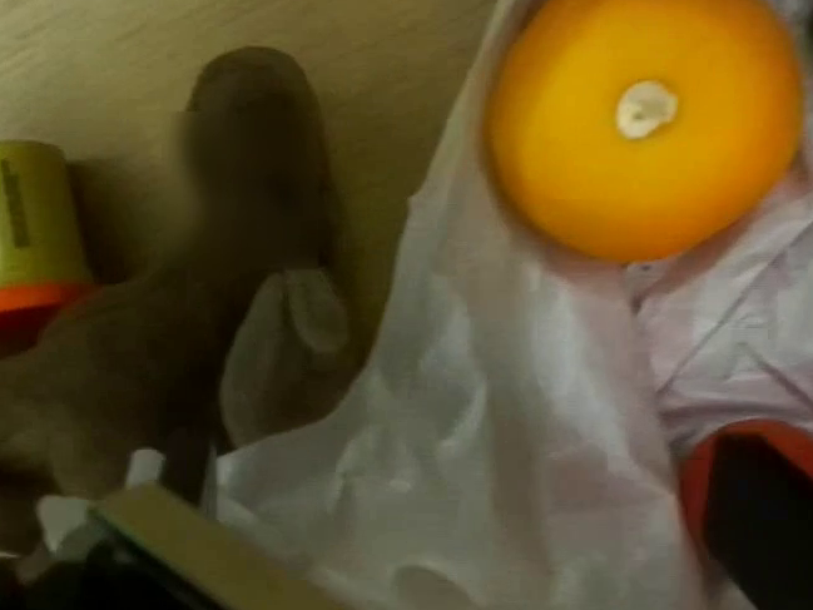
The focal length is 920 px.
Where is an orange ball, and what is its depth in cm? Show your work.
Pixel: (645, 108)
Edge pixels: (538, 13), (752, 208)
Size in pixels = √((752 − 538)² + (208 − 13)²) = 290 px
Real size ≈ 7.1 cm
Depth = focal length × real size ÷ size in pixels = 920 × 7.1 ÷ 290 = 22.5 cm
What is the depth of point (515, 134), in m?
0.235
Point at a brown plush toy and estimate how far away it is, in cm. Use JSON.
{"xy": [16, 427], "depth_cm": 27.9}
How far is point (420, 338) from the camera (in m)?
0.255
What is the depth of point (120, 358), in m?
0.263
